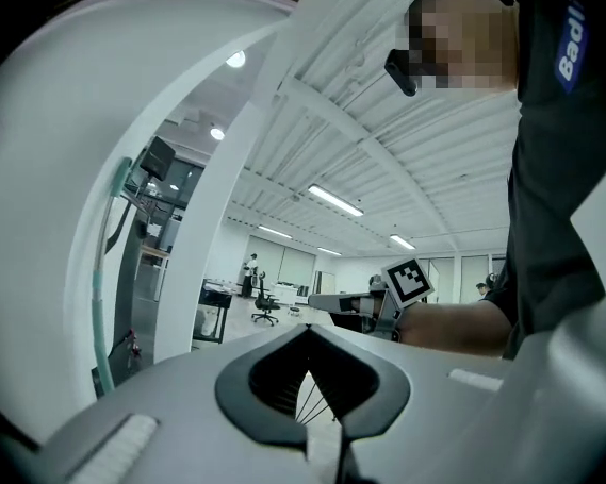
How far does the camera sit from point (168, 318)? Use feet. 2.6 feet
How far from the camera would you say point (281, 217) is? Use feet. 15.5 feet
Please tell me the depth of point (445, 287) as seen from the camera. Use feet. 11.8 feet
